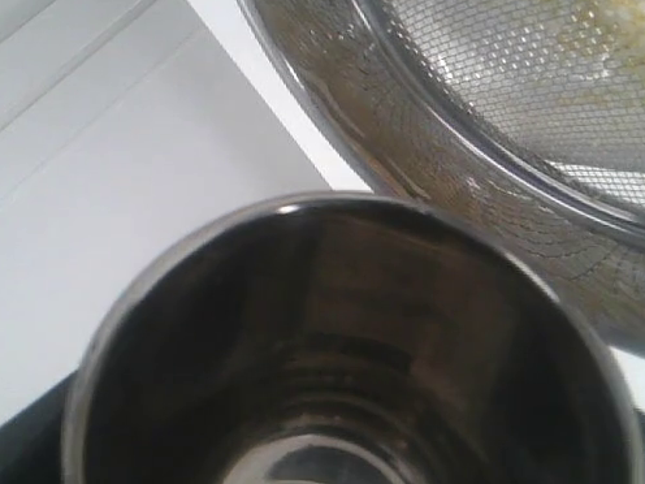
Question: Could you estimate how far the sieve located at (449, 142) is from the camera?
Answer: 234 mm

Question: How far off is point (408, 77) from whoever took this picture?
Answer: 231 mm

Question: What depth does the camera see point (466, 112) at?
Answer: 234 mm

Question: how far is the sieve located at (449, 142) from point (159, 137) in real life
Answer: 609 mm

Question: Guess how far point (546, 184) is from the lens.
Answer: 227 mm

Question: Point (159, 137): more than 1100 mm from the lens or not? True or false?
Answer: false

